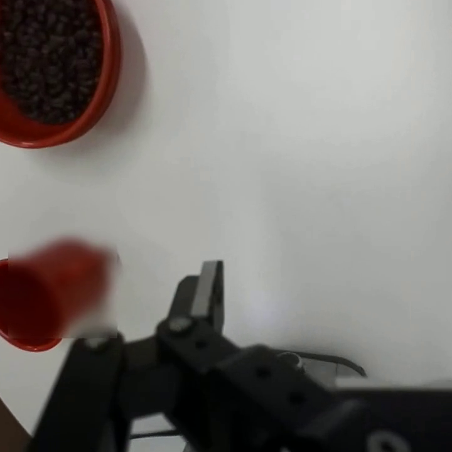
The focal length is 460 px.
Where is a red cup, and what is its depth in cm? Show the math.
Position in the image: (24, 305)
Endpoints: (37, 250), (64, 332)
Apparent span = sqrt((64 - 37)^2 + (332 - 250)^2) = 86 px
Physical span ≈ 8.2 cm
Depth = focal length * physical span / apparent span = 460 * 8.2 / 86 = 43.9 cm
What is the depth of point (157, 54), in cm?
40.1
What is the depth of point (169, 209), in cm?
44.0
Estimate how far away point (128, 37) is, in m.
0.40
